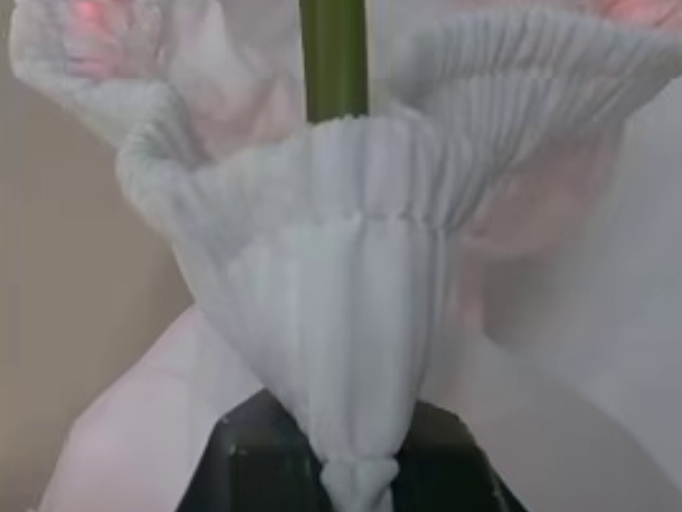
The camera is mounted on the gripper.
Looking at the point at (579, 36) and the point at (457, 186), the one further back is the point at (579, 36).
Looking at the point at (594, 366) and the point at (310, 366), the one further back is the point at (594, 366).
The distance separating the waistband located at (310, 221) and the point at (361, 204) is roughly 0.4 centimeters.
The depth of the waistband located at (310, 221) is 7.4 centimeters.
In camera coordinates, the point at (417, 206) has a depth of 7.5 centimeters.
